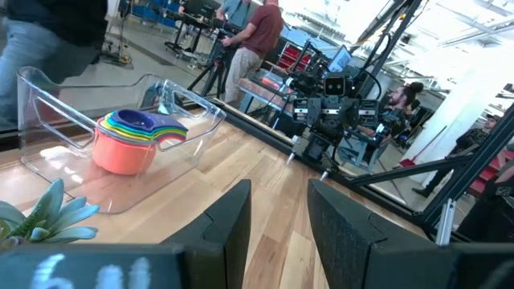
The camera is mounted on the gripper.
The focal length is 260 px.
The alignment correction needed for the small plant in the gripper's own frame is 13 cm left and 4 cm down.
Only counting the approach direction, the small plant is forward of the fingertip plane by 2 cm.
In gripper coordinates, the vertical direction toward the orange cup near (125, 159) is down.
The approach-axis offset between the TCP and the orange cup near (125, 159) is 22 cm.
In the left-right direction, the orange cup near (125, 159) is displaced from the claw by 19 cm left.
